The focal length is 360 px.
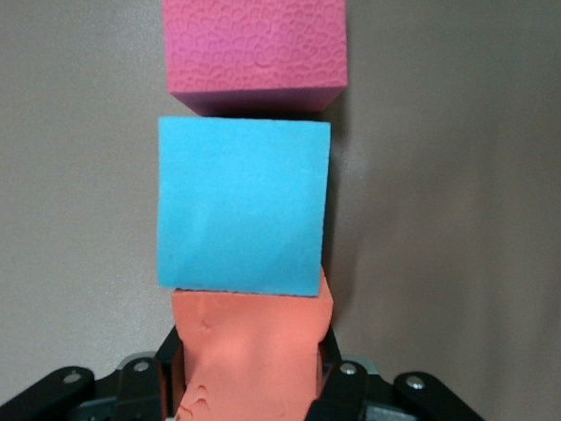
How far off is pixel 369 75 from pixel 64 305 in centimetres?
19.5

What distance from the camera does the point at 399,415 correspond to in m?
0.10

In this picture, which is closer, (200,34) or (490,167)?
(200,34)

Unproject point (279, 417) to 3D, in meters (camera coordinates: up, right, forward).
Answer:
(-0.076, -0.001, 0.132)

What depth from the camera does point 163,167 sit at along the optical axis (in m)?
0.12

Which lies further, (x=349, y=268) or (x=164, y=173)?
(x=349, y=268)

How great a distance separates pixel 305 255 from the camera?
0.13 metres

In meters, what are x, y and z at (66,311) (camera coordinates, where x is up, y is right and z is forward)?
(-0.053, -0.112, 0.188)

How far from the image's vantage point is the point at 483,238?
192 millimetres

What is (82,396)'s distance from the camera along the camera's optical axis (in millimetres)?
103

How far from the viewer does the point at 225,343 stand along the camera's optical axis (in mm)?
128

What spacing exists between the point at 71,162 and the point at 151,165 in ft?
0.13

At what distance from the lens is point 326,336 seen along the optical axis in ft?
0.46

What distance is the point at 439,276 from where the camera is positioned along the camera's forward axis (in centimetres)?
19.5

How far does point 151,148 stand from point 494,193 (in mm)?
176

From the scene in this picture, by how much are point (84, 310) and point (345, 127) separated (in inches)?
6.48

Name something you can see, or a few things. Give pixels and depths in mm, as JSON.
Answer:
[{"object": "orange block", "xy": [251, 355], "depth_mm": 129}]

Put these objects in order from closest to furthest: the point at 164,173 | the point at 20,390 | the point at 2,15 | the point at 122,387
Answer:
the point at 122,387
the point at 164,173
the point at 2,15
the point at 20,390
